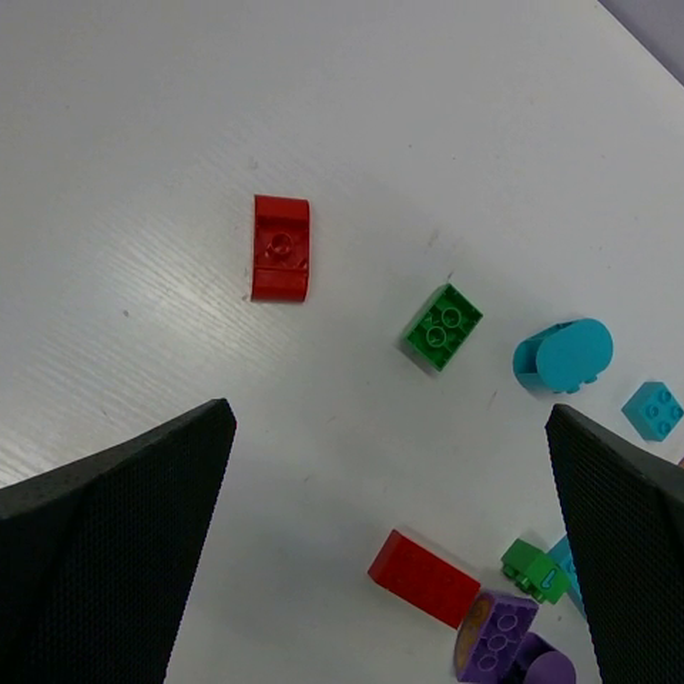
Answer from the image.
jaw tip to the green lego located at (442,328) distance:
0.20 metres.
measured fingertip distance to the red lego located at (406,569):
0.22 metres.
the purple lego located at (495,626) side relative to gripper (left/right):
Right.
